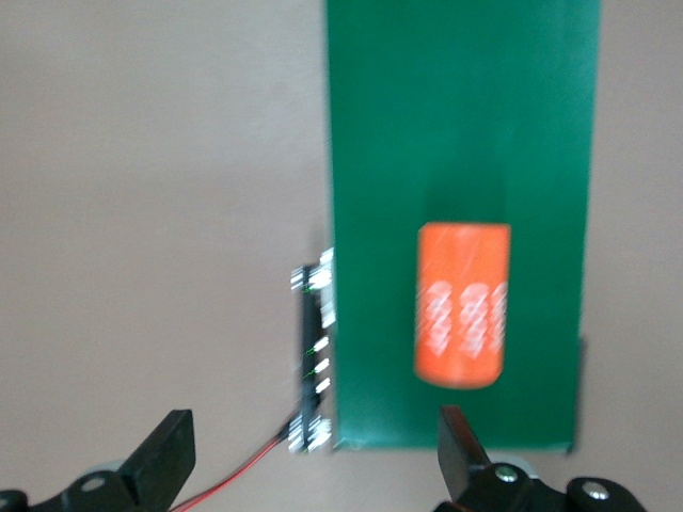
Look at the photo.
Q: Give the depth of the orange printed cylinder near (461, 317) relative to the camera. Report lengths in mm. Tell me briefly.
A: The orange printed cylinder near (461, 317) sits about 208 millimeters away.
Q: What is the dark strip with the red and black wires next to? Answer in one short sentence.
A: It is next to the left side of the green panel.
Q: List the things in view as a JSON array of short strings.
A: ["orange cylinder with white markings", "green panel", "dark strip with shiny parts", "red and black wires", "black gripper fingers", "plain light-coloured surface"]
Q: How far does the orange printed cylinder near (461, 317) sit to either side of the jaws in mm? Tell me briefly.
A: 69 millimeters right, more or less.
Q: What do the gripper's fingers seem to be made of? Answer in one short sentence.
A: They seem to be made of black plastic or metal, with metal screws.
